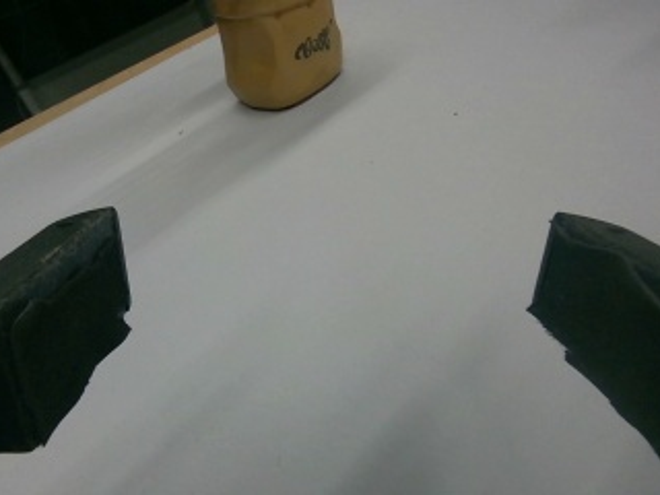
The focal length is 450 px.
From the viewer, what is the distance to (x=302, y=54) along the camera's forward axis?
0.922 feet

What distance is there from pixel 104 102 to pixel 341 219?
0.937 ft

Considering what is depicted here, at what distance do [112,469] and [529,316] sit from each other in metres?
0.149

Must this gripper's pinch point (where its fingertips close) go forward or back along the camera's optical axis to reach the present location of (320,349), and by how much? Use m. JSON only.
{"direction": "forward", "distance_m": 0.051}

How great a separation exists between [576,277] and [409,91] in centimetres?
22.9

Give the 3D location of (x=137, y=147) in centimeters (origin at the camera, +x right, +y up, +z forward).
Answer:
(-13.5, 7.0, 30.3)

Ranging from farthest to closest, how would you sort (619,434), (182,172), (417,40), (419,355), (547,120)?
(417,40), (182,172), (547,120), (419,355), (619,434)

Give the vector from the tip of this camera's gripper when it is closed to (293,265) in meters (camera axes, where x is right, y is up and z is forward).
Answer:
(-0.018, -0.006, 0.084)

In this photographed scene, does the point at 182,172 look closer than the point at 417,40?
Yes

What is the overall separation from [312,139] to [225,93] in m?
0.113

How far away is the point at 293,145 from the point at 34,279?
0.214 meters

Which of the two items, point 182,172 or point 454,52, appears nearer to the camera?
point 182,172

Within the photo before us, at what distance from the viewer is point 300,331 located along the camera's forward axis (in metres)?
0.170

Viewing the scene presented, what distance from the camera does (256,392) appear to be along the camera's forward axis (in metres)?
0.153

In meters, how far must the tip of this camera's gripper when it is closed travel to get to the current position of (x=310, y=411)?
0.062

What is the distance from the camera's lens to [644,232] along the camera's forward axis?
178 millimetres

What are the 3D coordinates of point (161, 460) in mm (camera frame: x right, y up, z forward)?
(-54, -69, 141)

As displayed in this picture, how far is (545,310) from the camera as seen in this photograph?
0.307ft

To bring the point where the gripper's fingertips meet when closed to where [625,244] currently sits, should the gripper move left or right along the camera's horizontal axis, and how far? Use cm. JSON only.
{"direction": "right", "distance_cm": 4.8}

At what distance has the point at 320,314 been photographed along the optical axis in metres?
0.174

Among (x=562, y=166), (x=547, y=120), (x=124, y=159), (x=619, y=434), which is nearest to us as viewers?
(x=619, y=434)

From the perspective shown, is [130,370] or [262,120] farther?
[262,120]

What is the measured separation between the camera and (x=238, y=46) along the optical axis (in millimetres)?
278

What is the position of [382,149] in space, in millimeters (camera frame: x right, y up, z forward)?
(28, 54, 247)

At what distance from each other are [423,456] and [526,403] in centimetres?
3.5

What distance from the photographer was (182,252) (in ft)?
0.699

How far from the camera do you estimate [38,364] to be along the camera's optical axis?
64mm
